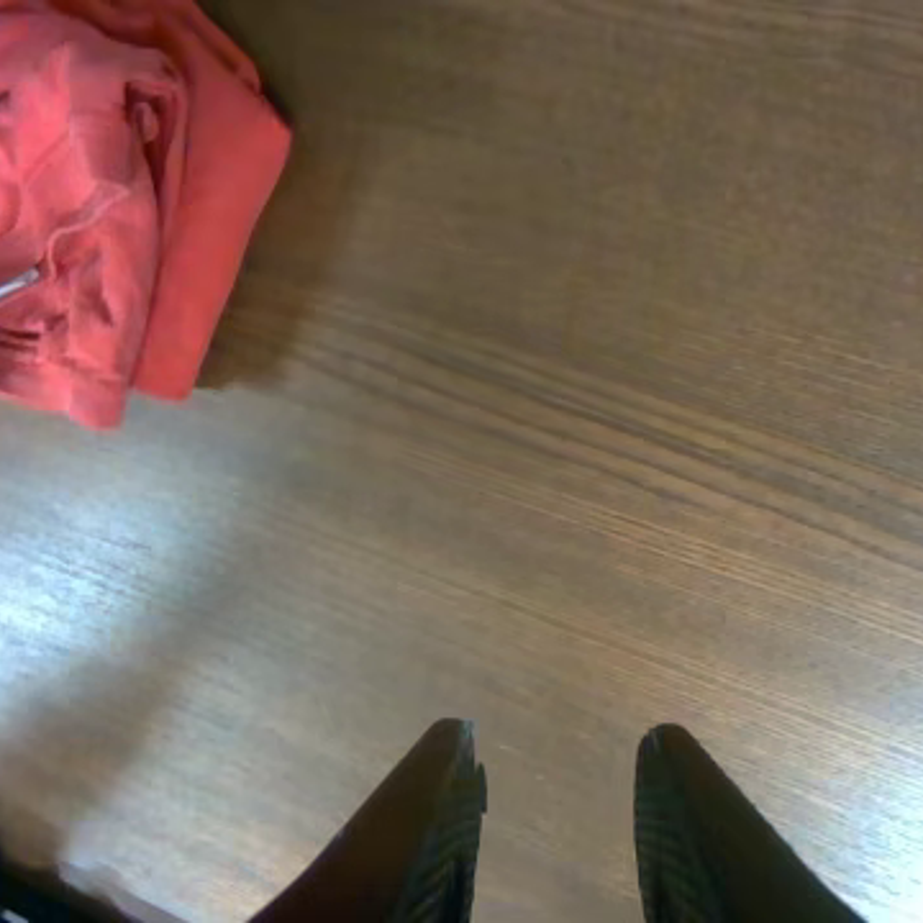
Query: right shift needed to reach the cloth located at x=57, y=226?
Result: No
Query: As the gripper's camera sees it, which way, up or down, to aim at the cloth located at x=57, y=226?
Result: Up
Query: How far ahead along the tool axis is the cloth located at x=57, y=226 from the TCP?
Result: Approximately 26.3 cm
